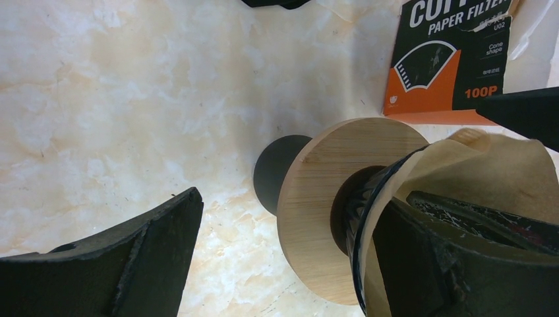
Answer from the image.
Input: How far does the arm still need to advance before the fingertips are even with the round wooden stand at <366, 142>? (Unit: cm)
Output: 3.5 cm ahead.
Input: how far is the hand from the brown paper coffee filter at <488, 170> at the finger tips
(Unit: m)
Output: My estimate: 0.097 m.
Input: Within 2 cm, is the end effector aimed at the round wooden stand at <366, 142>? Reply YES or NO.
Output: NO
